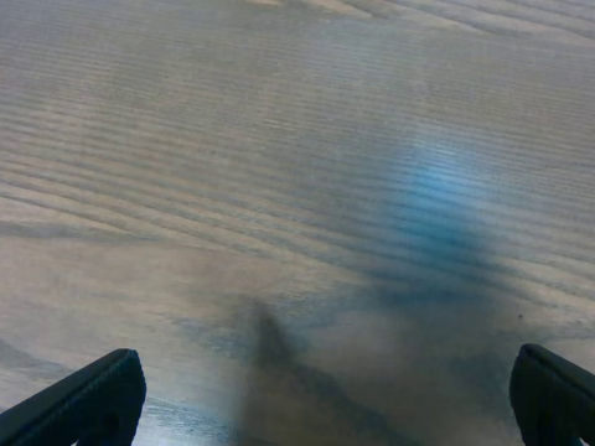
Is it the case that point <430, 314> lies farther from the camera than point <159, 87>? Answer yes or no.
no
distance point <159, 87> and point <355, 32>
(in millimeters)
128
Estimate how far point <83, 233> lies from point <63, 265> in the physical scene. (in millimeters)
18
